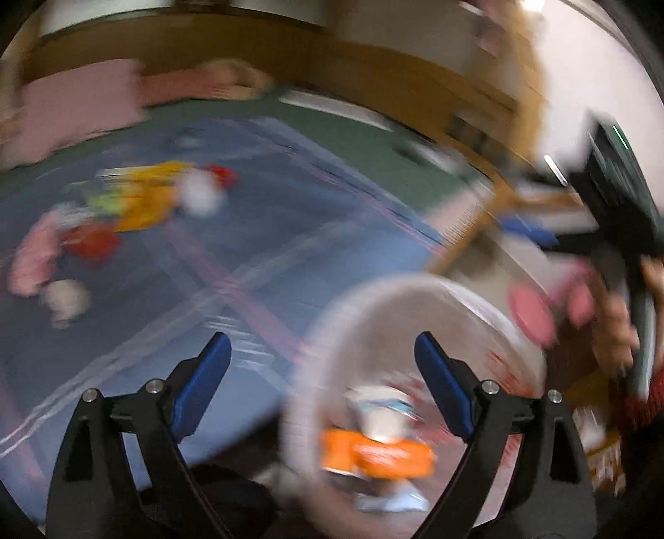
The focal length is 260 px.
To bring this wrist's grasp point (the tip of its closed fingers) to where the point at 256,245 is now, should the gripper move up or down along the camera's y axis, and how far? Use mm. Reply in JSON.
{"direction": "up", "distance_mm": 62}

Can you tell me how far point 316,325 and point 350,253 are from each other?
0.13m

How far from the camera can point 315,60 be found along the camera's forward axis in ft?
4.62

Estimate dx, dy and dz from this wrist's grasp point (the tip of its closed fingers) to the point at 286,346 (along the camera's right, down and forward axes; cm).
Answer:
(-3.5, 4.5, 11.3)

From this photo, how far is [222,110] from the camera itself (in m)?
0.74

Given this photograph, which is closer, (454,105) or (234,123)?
(234,123)

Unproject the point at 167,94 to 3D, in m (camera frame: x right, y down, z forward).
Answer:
(-0.624, -0.698, 0.711)

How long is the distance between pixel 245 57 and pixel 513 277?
6.745 feet

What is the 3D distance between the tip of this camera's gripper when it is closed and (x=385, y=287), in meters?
0.10

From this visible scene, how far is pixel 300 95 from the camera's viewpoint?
120.1 centimetres

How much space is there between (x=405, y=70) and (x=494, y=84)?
0.53 m

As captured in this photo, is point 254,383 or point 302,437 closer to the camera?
point 302,437

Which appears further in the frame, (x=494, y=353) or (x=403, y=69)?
(x=403, y=69)

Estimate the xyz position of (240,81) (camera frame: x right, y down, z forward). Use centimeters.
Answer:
(-37.3, -84.7, 89.5)

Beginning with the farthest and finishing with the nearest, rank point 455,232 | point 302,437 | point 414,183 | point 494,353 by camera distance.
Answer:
point 414,183 > point 455,232 > point 494,353 > point 302,437

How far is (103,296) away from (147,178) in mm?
184

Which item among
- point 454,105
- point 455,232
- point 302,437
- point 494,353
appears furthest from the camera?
point 454,105

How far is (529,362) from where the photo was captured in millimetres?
201

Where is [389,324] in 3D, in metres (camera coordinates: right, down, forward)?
(0.069, 0.058, 0.250)

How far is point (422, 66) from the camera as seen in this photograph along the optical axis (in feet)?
3.34

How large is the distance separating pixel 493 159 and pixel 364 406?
53.81 inches

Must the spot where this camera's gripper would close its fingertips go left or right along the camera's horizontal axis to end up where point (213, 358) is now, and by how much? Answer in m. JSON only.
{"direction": "left", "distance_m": 0.044}

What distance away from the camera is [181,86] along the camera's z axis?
2.429ft

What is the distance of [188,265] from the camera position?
275mm

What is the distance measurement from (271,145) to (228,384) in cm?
55.4

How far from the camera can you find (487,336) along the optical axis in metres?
0.24

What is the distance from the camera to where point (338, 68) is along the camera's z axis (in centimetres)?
138.9
